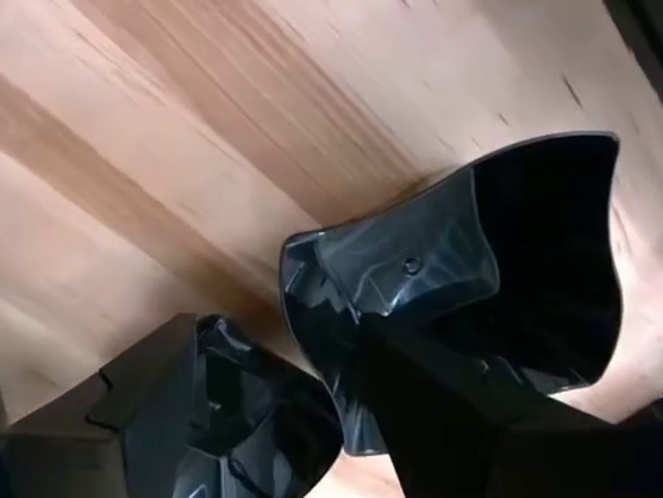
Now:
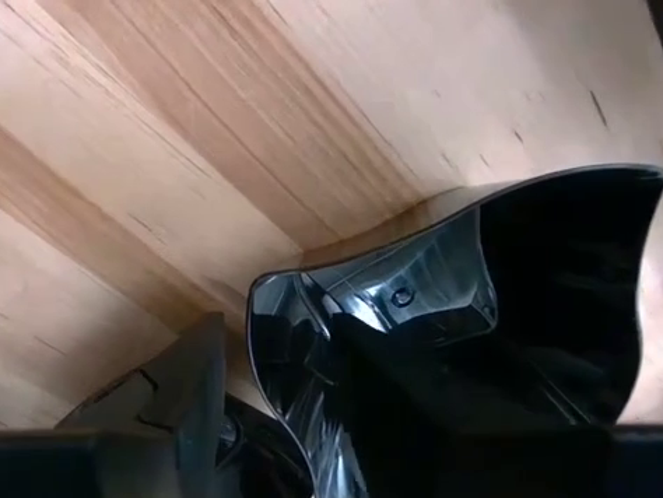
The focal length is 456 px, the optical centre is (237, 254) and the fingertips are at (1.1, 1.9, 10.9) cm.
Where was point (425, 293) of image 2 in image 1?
[432, 260]
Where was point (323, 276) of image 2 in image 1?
[340, 245]
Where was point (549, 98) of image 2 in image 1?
[527, 85]
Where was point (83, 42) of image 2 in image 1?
[139, 61]
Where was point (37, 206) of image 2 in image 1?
[102, 198]
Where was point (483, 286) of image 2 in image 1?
[483, 251]
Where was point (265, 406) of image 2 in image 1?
[305, 364]
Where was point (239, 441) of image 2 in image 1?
[274, 402]
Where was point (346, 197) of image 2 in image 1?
[357, 179]
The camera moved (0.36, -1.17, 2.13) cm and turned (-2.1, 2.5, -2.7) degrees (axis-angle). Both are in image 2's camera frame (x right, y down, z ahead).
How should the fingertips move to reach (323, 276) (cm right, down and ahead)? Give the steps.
In image 1: (340, 245)
Lens distortion: small
Corrected for the turn = (340, 245) rotated by (2.1, -2.5, 2.7) degrees = (320, 233)
Shift in y = 233 - 276 = -43 px
Pixels from centre = 233 - 254 = -21 px
Depth = (focal length × move down - pixels from centre × move ahead) / shift = (456 × (-1.17) - (-21) × 2.13) / (-43) = (-533.52 - (-44.73)) / (-43) = -488.79 / (-43) = 11.4 cm
Right of the camera = (x - centre x) × depth / focal length = (323 - 237) × 11.4 / 456 = 2.1 cm
Down from the camera = (y - centre y) × depth / focal length = (276 - 254) × 11.4 / 456 = 0.6 cm
From the fingertips = (right, down, depth) - fingertips = (2.1, 0.6, 11.4) - (1.1, 1.9, 10.9) = (1.0, -1.3, 0.5) cm
Would closing now pinch that exact spot? maybe
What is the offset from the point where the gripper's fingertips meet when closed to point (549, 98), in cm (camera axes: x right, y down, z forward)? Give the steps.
In image 1: (527, 85)
Lens distortion: small
Corrected for the turn = (527, 85) rotated by (2.1, -2.5, 2.7) degrees = (511, 84)
Shift in x = 511 - 549 = -38 px
Pixels from centre = 511 - 237 = 274 px
Depth = (focal length × move right - pixels from centre × move ahead) / shift = (456 × 0.36 - 274 × 2.13) / (-38) = (164.16 - 583.62) / (-38) = -419.46 / (-38) = 11.0 cm
Right of the camera = (x - centre x) × depth / focal length = (549 - 237) × 11.0 / 456 = 7.5 cm
Down from the camera = (y - centre y) × depth / focal length = (98 - 254) × 11.0 / 456 = -3.8 cm
From the fingertips = (right, down, depth) - fingertips = (7.5, -3.8, 11.0) - (1.1, 1.9, 10.9) = (6.4, -5.7, 0.1) cm
Would closing now pinch that exact spot? no
